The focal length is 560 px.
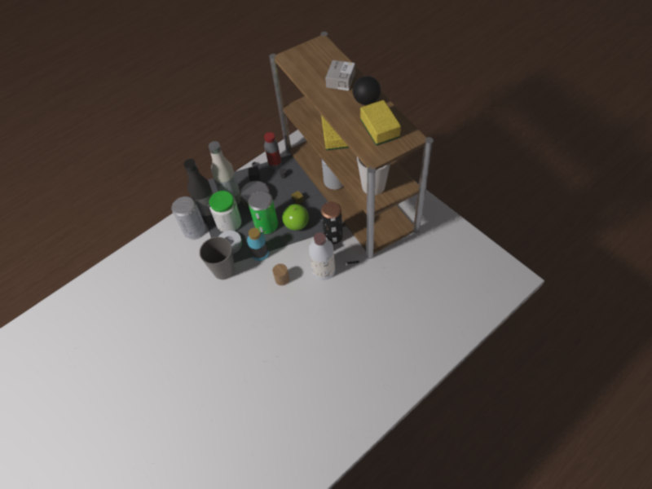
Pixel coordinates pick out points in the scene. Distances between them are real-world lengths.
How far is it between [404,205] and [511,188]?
1.018 meters

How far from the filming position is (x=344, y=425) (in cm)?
128.1

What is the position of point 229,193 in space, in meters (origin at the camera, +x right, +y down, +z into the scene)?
(-0.265, -0.140, 1.524)

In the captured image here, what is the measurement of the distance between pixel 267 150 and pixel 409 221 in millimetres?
466

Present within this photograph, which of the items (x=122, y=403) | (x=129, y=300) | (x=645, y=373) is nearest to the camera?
(x=122, y=403)

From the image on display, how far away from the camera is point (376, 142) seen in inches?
49.04

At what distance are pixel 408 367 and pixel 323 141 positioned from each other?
2.089 feet

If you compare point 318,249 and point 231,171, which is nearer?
point 318,249

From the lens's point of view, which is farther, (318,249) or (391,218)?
(391,218)

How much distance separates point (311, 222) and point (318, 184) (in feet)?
0.430

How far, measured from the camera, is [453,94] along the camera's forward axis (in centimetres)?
276.8

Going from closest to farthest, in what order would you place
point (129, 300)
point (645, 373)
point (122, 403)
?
1. point (122, 403)
2. point (129, 300)
3. point (645, 373)

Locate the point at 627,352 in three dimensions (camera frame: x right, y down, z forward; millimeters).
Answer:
(1091, 390, 2005)

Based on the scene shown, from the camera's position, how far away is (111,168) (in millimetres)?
2632

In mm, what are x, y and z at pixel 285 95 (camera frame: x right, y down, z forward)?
(-206, -759, 2832)

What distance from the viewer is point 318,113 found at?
1.568 metres

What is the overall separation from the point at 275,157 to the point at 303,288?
16.96 inches

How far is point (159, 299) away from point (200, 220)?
242mm

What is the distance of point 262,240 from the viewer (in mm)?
1473

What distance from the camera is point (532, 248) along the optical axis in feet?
7.425

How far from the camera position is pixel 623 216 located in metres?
2.321

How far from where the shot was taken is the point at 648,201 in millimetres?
2353

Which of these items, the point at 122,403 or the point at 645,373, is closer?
the point at 122,403
